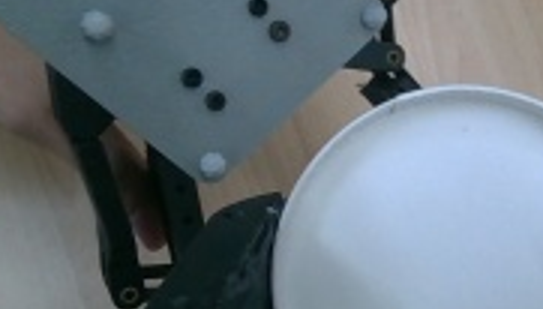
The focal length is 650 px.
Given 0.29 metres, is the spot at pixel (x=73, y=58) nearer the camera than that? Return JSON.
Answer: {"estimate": true}
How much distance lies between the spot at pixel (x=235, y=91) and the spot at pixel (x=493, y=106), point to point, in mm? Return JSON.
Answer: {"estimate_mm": 74}
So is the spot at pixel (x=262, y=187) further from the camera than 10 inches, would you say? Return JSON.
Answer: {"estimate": true}
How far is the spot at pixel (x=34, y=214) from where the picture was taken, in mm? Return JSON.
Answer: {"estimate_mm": 389}
